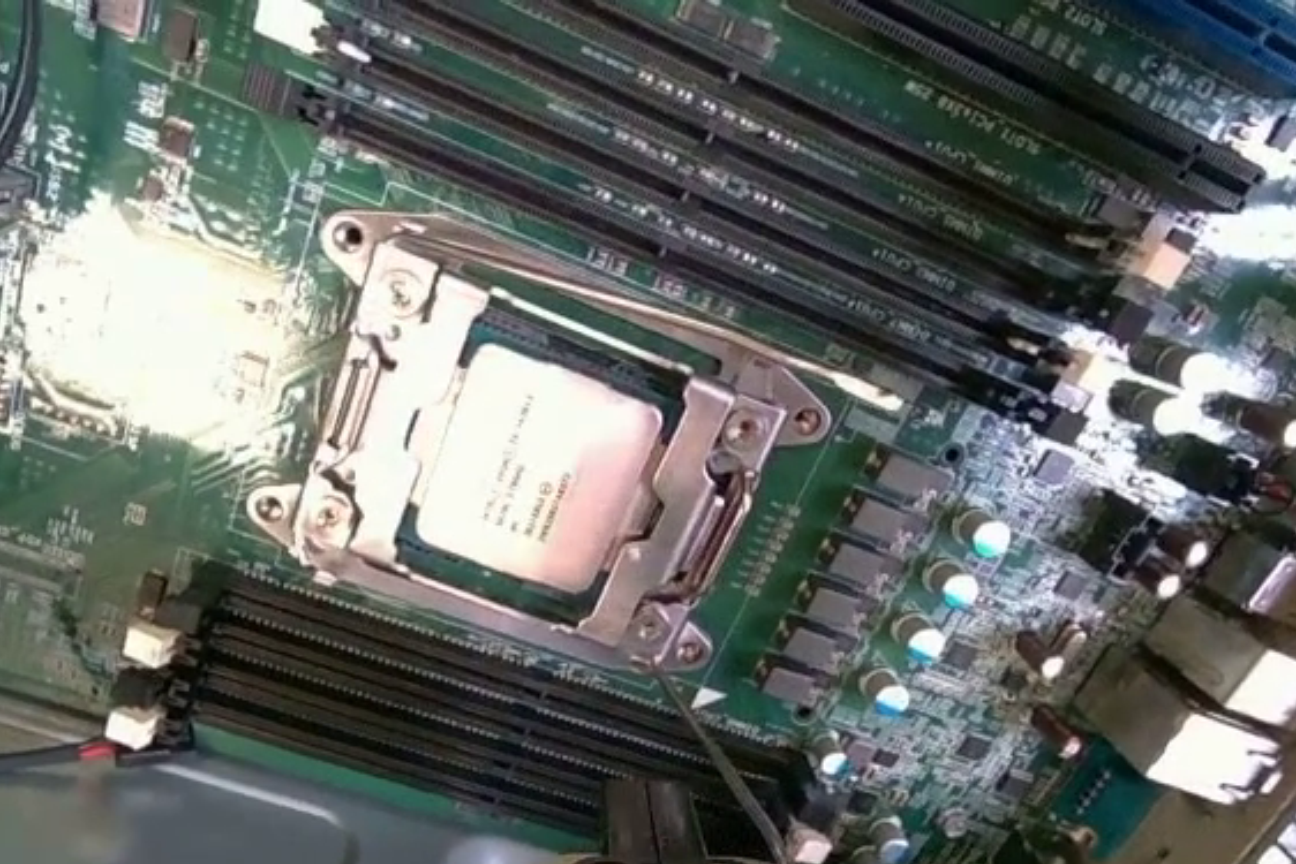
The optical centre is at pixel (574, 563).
Express the location of the cpu relative to the camera as a 3D vector in centimeters, with the axes being x right, y forward, z up.

(-0.9, 17.5, 1.7)

